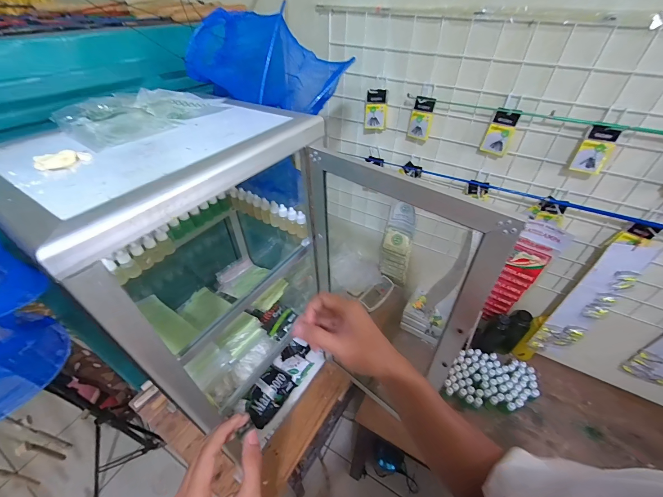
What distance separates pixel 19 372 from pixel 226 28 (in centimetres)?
66.9

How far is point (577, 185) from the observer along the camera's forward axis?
63.2 centimetres

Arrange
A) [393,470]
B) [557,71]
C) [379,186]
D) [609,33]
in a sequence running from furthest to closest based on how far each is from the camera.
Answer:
[393,470] → [557,71] → [609,33] → [379,186]

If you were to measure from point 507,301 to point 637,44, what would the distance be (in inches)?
24.81

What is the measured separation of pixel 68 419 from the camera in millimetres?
1439

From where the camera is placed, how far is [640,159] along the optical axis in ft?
1.789

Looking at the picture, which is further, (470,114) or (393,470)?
(393,470)

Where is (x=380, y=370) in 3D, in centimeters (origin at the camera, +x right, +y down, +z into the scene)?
(6.1, 15.4, 36.2)

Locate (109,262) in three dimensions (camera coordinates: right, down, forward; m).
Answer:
(-0.361, 0.023, 0.469)

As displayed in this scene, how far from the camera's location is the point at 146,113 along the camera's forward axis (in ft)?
1.400

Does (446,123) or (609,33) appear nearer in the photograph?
(609,33)

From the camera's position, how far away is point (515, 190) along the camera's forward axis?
0.701 m

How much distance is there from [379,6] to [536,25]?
0.314m

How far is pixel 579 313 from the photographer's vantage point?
29.81 inches

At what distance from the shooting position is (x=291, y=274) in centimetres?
96.0

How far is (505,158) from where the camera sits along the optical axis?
677 mm

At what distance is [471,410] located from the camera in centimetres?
82.8

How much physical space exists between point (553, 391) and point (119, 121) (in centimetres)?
122.0

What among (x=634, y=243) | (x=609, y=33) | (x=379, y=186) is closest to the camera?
(x=379, y=186)

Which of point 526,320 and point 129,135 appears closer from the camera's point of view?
point 129,135

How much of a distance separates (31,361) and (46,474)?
124.5 cm

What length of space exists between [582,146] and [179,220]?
0.818 meters

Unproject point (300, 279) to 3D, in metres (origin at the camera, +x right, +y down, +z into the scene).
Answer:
(-0.102, 0.104, 0.959)
